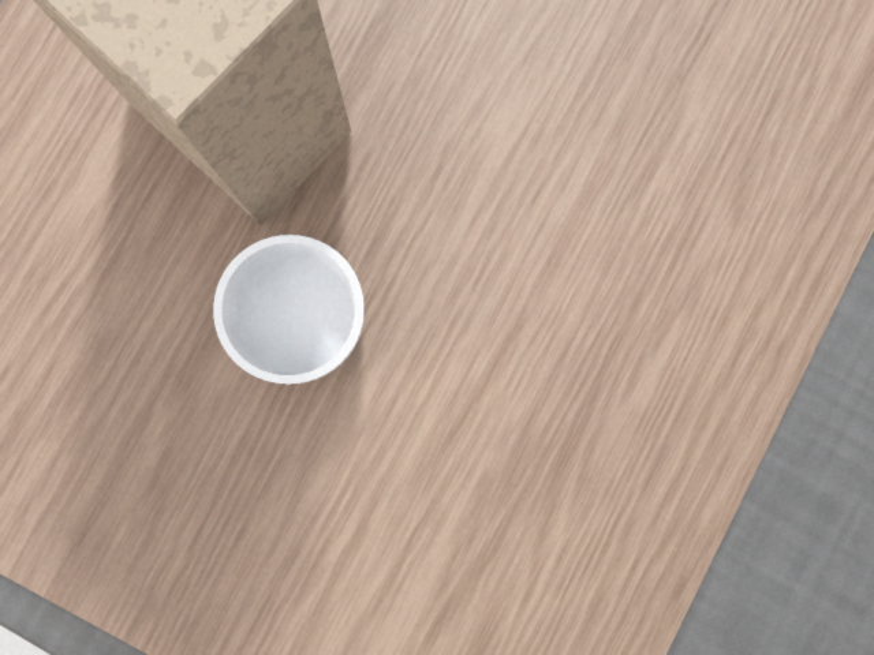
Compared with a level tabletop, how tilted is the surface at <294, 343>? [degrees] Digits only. 0
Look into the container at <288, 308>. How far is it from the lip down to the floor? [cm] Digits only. 1.6
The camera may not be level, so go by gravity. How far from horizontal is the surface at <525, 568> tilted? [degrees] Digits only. 0
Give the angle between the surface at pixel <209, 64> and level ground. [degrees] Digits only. 0
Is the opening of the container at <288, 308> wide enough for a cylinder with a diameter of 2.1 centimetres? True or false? true
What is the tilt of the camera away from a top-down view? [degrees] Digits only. 6
